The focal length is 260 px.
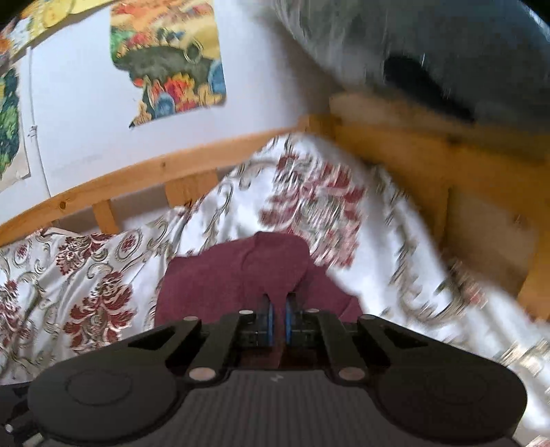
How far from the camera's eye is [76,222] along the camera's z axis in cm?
47.7

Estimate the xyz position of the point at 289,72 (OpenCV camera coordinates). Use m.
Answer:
(0.027, -0.392, 0.508)

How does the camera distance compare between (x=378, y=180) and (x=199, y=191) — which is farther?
(x=199, y=191)

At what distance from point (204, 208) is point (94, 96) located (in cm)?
41.8

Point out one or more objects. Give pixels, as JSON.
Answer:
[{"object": "maroon garment", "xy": [213, 275]}]

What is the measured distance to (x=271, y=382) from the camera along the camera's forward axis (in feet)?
0.188

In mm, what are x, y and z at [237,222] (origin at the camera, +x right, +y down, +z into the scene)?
(-58, -23, 358)

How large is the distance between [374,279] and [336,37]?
313 millimetres

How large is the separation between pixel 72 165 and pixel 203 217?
41.9cm

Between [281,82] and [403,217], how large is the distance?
0.434m

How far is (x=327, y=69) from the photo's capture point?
14.06 inches

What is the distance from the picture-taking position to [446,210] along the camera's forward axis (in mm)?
276

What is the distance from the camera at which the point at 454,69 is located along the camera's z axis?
0.120 metres

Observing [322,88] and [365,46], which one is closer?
[365,46]

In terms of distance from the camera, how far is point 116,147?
48.2 centimetres

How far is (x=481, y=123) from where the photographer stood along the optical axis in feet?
0.460

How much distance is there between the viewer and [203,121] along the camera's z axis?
515mm

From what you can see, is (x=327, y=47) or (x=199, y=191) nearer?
(x=327, y=47)
